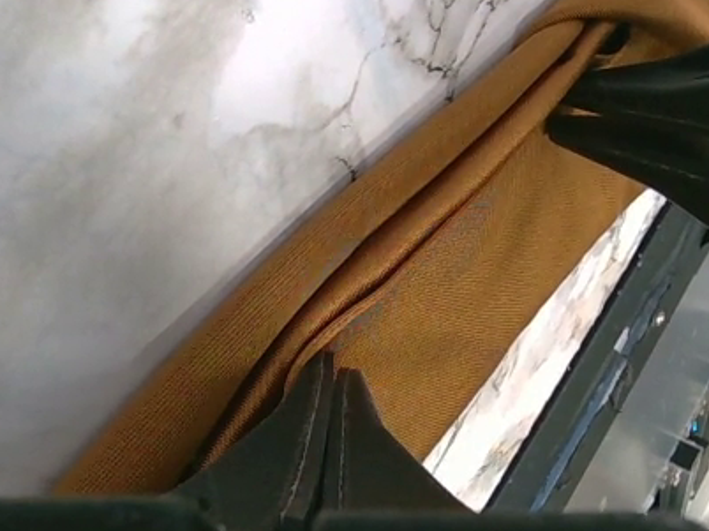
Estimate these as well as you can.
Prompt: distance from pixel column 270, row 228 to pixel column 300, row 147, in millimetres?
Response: Roughly 16 millimetres.

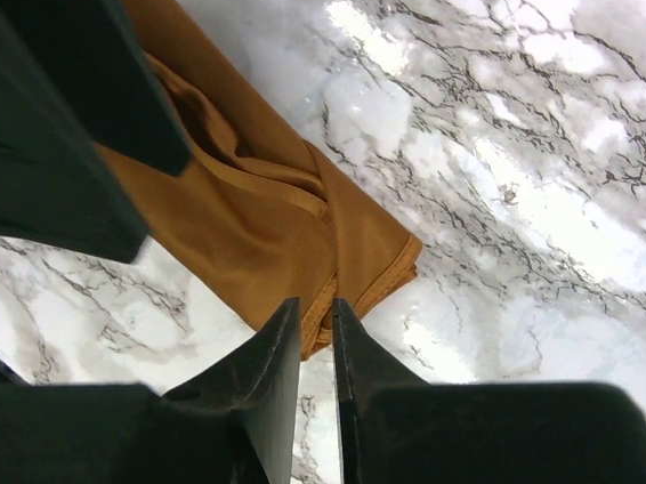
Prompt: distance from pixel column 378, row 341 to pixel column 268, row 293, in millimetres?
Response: Roughly 62 millimetres.

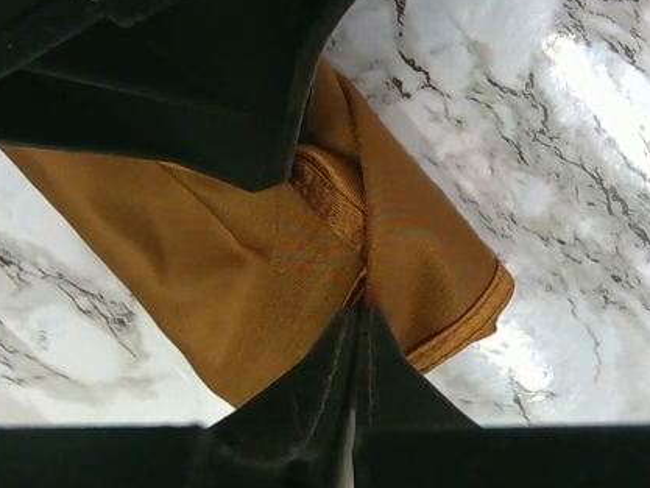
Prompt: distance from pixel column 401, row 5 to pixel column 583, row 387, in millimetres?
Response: Roughly 123 millimetres.

